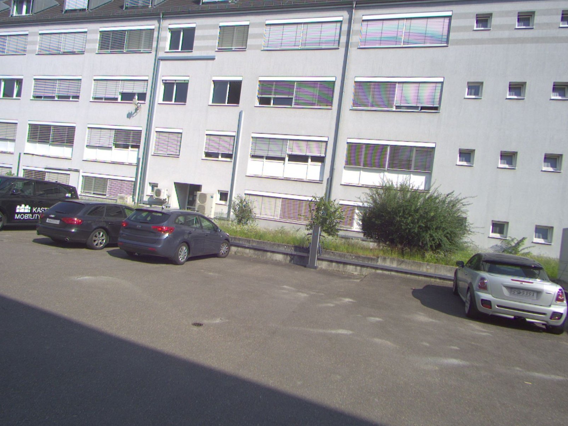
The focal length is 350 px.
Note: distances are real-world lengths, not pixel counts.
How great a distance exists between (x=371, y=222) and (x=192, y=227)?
6980 mm

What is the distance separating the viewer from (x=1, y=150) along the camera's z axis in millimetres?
24602

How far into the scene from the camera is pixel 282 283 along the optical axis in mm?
8925

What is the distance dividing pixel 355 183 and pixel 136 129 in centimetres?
1373

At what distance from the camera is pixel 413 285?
10699 mm

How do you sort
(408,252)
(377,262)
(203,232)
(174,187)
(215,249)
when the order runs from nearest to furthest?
(203,232) < (215,249) < (377,262) < (408,252) < (174,187)

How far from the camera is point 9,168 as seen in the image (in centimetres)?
2423

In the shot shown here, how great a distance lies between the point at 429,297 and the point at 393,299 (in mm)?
1368

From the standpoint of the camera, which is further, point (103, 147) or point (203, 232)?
point (103, 147)

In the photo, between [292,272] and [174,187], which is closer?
[292,272]

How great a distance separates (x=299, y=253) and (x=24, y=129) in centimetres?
2280

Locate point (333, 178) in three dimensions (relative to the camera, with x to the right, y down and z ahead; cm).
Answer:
(252, -171, 1820)

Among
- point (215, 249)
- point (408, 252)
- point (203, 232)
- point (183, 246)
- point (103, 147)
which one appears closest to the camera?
point (183, 246)

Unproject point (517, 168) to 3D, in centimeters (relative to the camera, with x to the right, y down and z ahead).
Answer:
(1040, -192, 1621)

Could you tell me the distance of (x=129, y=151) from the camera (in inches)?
856

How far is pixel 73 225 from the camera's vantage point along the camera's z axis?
379 inches

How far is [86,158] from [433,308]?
74.0 ft

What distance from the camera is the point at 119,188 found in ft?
71.2

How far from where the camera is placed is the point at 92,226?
10.0m

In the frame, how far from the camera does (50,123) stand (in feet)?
76.5

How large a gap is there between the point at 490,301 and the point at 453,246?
218 inches

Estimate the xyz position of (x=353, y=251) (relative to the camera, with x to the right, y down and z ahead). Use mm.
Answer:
(2507, 1337, 12859)
